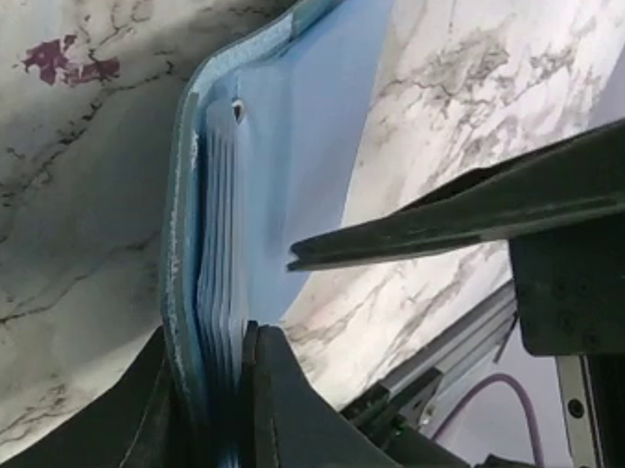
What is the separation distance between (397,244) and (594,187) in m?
0.047

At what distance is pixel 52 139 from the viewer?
0.498 feet

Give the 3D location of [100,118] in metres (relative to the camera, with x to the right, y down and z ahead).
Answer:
(-0.048, -0.026, 0.161)

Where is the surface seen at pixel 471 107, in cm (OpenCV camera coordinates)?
(7.9, -6.3, 37.1)

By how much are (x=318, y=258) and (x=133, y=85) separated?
0.062 metres

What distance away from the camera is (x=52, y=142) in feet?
0.498

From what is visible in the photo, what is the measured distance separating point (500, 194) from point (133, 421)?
0.115 metres

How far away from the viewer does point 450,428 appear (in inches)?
30.67

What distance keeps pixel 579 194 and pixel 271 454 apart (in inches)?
4.61

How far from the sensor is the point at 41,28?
0.450 ft

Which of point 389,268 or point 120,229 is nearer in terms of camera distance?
point 120,229

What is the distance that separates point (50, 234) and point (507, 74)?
11.64 inches

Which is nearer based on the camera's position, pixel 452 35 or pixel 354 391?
pixel 452 35

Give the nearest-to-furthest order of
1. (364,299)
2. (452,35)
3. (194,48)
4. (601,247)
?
(194,48)
(601,247)
(452,35)
(364,299)

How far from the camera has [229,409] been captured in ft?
0.398

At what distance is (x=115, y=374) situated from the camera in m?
0.212

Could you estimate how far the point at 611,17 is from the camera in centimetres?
53.5

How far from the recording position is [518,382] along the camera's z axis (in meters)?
0.767

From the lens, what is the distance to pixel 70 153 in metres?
0.158

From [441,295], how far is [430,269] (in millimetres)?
57

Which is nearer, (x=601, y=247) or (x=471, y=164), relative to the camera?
(x=601, y=247)

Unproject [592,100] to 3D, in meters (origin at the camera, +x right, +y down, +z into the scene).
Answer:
(0.231, -0.110, 0.618)

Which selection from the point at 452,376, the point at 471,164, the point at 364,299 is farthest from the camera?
the point at 452,376
